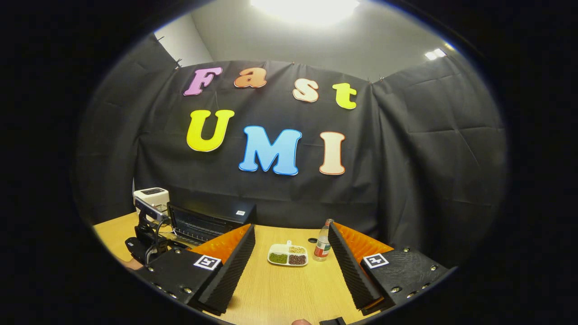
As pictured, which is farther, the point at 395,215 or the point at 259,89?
the point at 259,89

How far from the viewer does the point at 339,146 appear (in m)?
0.81

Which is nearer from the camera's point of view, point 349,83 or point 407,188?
point 407,188

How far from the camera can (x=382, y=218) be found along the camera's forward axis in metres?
0.71

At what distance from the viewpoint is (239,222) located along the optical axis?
0.40 meters

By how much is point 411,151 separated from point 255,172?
90.1 centimetres

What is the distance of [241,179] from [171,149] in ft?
1.83

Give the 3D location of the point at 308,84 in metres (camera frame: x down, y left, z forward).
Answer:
(-0.624, -0.123, 0.827)

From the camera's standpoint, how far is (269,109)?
2.584 feet

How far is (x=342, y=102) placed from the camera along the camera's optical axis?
2.754ft

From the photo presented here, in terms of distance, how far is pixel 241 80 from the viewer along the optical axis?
77.2cm

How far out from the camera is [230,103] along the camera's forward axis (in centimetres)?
76.4

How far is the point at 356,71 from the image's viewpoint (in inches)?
35.35

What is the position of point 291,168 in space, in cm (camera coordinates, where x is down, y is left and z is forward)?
(1.4, -0.3, 78.4)

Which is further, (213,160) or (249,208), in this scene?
(213,160)

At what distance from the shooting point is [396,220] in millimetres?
616

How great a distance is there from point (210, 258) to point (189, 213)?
0.47 meters

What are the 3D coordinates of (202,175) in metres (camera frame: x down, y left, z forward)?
(0.064, 0.514, 0.738)

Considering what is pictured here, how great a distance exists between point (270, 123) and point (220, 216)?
0.61 metres

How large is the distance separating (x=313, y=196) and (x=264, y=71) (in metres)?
0.99

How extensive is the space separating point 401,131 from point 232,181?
1064 millimetres
